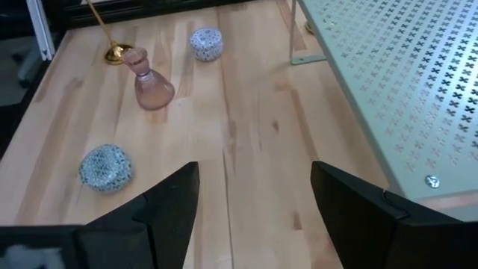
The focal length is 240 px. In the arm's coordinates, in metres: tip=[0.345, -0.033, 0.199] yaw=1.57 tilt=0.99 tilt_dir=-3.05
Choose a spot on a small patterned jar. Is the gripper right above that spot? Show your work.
Small patterned jar: at (206, 37)
Where the gripper would land: (274, 256)
Error right in the image ≈ -0.093 m
Error up in the image ≈ 0.360 m
Image right, in the arm's axes = (cos(yaw), sin(yaw)) = (cos(1.57), sin(1.57)) = (0.001, 1.000)
Image up, in the arm's axes = (-sin(yaw), cos(yaw)) = (-1.000, 0.001)
Move = error right · image right + error up · image up = -0.093 · (0.001, 1.000) + 0.360 · (-1.000, 0.001) = (-0.360, -0.093) m
New position = tip + move = (0.345, -0.033) + (-0.360, -0.093) = (-0.015, -0.126) m
Distance to move = √((-0.360)² + (-0.093)²) = 0.372 m
Lined up (within 0.02 m)? 0.372 ≥ 0.02, so no
